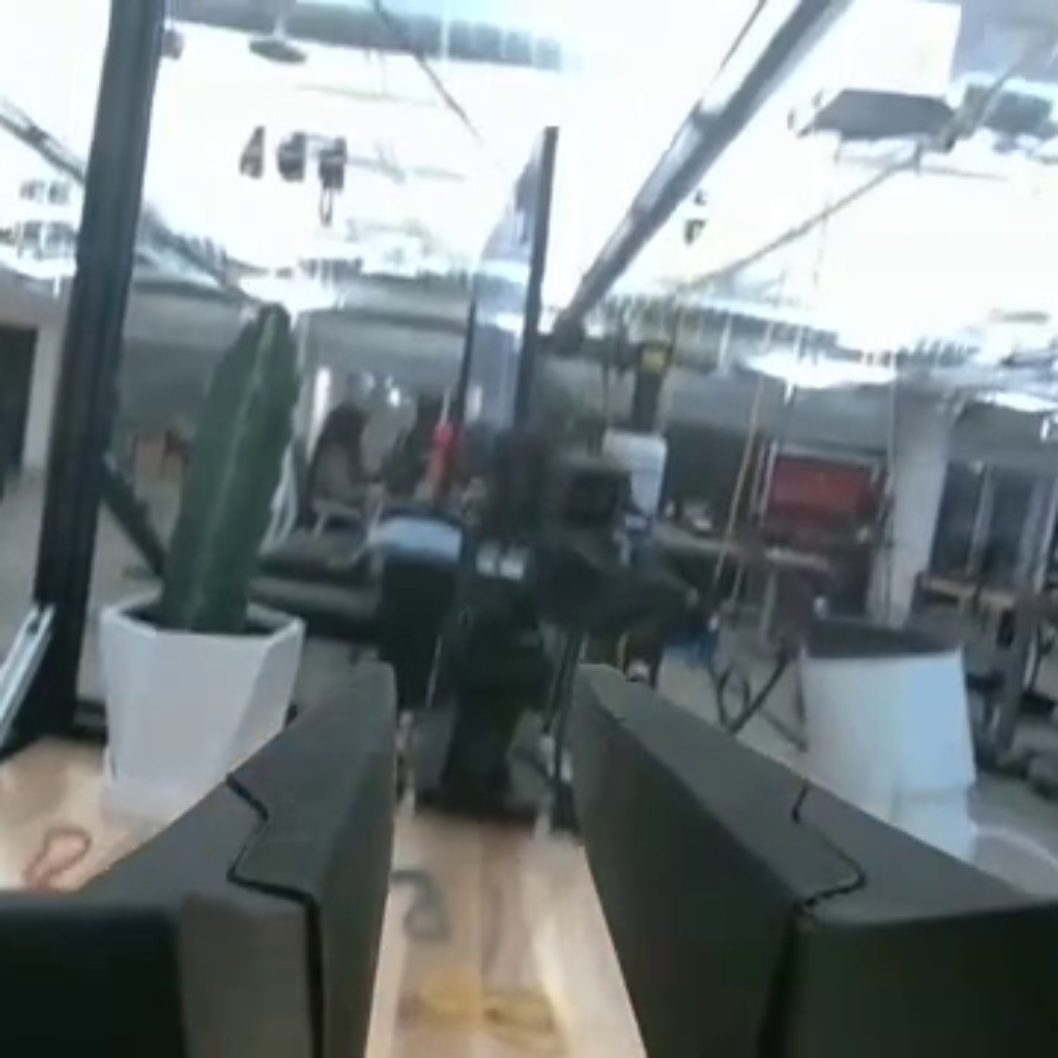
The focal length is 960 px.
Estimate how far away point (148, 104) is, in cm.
75.8
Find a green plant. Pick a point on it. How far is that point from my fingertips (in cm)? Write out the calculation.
Where the fingertips would meet: at (486, 696), depth ≈ 10.9 cm
Green plant: at (245, 430), depth ≈ 65.4 cm
Ahead = object depth − fingertip depth = 65.4 − 10.9 = 54.5 cm
Right of the fingertips ≈ -11.2 cm
Down from the fingertips ≈ -8.9 cm
Straight-line distance = √(ahead² + right² + down²) = √(54.5² + (-11.2)² + (-8.9)²) = 56.3 cm
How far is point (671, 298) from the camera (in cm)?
449.1
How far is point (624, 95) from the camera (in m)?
3.972
